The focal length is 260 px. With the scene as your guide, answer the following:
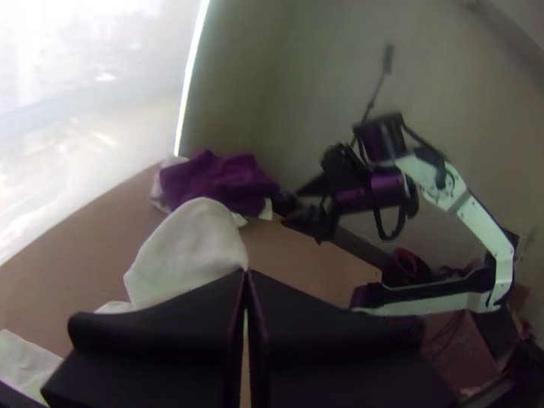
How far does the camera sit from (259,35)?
129.4 centimetres

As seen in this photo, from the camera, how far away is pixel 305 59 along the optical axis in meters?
1.59

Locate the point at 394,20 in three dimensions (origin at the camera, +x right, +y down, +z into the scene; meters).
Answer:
(0.834, -1.184, 1.241)

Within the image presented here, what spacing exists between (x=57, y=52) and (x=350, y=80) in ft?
5.36

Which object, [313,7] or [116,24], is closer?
[116,24]

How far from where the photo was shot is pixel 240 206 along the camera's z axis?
25.31 inches

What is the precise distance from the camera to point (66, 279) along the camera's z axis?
1.225ft

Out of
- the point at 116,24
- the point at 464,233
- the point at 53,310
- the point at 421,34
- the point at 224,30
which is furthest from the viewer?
the point at 464,233

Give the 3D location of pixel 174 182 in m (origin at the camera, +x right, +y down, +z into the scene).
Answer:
(-0.243, -0.055, 0.616)

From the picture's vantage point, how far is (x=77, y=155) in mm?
641

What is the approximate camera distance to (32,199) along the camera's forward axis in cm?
52.8

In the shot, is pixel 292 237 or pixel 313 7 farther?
pixel 313 7

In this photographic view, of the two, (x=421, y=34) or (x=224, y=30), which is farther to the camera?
(x=421, y=34)

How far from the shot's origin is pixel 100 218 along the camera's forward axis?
0.52 meters

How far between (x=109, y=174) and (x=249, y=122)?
115.8 centimetres

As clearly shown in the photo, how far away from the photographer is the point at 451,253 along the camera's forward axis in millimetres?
1819

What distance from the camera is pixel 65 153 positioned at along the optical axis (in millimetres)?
593

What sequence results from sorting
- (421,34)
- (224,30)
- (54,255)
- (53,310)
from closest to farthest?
(53,310)
(54,255)
(224,30)
(421,34)

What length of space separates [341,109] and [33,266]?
1.82 m

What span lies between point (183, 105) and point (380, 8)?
55.46 inches

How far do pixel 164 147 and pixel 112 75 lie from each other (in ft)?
1.52

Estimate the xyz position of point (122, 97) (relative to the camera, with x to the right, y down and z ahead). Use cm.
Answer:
(-48.4, -35.9, 70.9)

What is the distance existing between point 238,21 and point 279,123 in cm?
91.8
